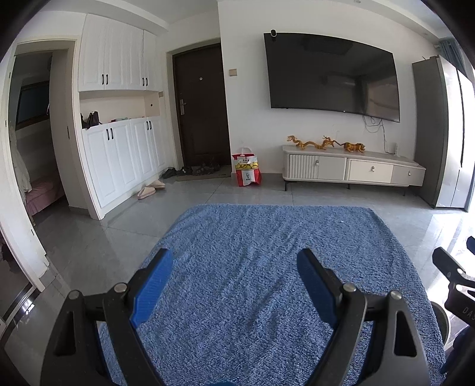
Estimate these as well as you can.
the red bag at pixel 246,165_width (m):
0.25
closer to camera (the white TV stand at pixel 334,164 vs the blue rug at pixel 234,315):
blue rug
